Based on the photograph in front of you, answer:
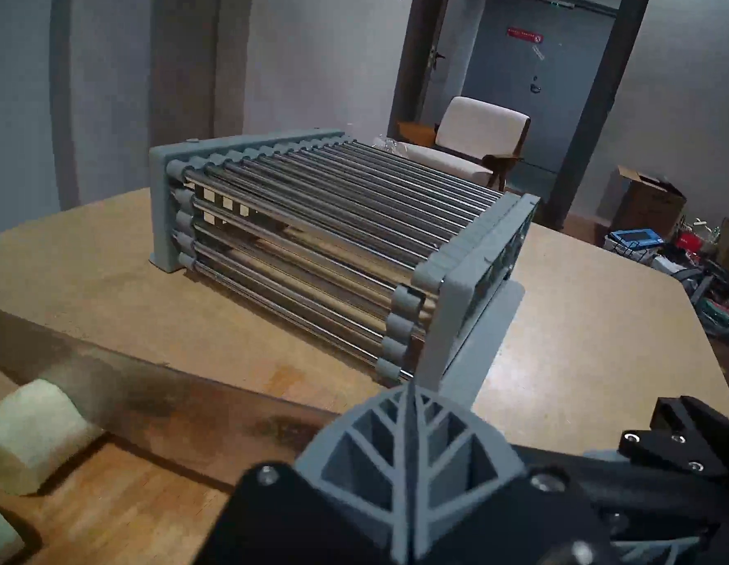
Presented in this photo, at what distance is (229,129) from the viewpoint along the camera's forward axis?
5.806 ft

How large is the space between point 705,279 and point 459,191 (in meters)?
2.558

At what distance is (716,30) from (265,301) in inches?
159.78

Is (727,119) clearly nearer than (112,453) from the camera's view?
No

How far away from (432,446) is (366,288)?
150mm

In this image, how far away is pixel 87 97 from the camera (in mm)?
1288

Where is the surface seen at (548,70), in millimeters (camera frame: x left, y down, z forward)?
(-2380, -2834, 4816)

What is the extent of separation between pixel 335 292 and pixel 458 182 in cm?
18.6

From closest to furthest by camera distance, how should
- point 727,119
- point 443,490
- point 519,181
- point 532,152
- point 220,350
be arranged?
point 443,490 → point 220,350 → point 727,119 → point 519,181 → point 532,152

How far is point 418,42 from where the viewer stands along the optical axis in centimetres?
325.3

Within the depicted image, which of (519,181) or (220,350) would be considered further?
(519,181)

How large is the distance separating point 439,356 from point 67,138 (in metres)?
1.607

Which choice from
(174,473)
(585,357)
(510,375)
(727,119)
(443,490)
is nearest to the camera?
(443,490)

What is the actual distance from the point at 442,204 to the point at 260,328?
0.156m

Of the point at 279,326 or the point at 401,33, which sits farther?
the point at 401,33

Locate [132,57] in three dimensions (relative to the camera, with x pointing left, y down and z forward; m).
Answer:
(0.856, -0.808, 1.367)

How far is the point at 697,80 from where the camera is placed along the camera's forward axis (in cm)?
259.0

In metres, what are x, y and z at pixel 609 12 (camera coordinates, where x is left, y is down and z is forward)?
(-2.954, -3.382, 4.156)

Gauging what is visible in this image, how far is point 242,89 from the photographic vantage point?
1.659 m

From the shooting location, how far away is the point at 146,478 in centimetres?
15.1

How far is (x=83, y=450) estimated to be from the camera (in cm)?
15.5

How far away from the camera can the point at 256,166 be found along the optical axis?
29.0 centimetres

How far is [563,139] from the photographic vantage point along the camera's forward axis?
16.443ft
